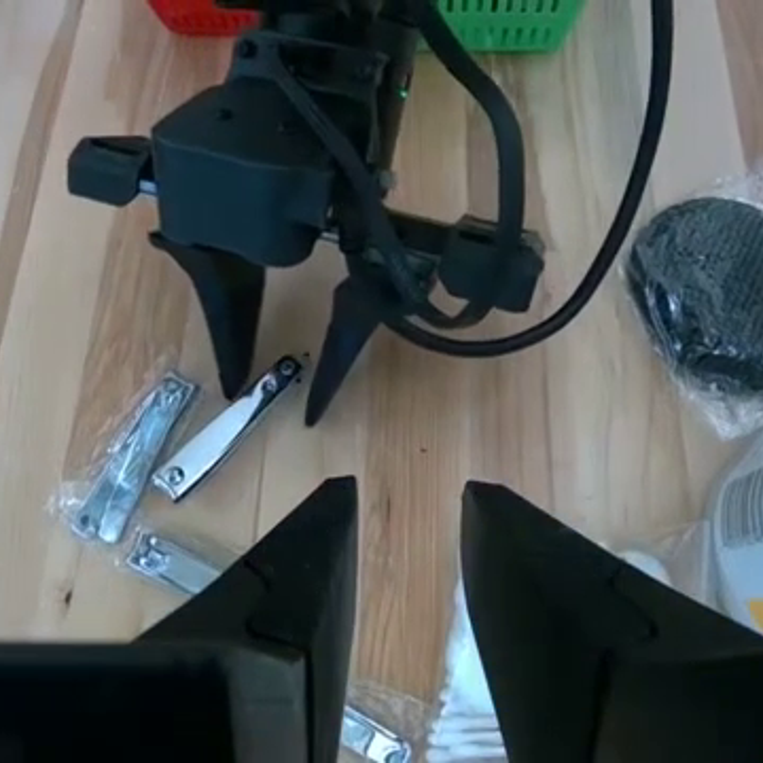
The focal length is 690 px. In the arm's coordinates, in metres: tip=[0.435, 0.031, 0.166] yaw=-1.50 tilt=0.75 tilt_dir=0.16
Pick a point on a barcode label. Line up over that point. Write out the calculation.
Barcode label: at (747, 494)
Where the gripper would land: (410, 600)
Offset right in the picture ≈ 0.115 m
Offset up in the picture ≈ 0.031 m
Picture right, in the arm's axes = (cos(yaw), sin(yaw)) = (cos(-1.50), sin(-1.50)) = (0.071, -0.997)
Picture up, in the arm's axes = (-sin(yaw), cos(yaw)) = (0.997, 0.071)
Move = offset right * picture right + offset up * picture up = 0.115 * (0.071, -0.997) + 0.031 * (0.997, 0.071) = (0.039, -0.112) m
Target = tip + move = (0.435, 0.031) + (0.039, -0.112) = (0.474, -0.081) m
Distance to move = sqrt(0.039^2 + (-0.112)^2) = 0.119 m
Lined up before the move (within 0.02 m)? 0.119 >= 0.02, so no
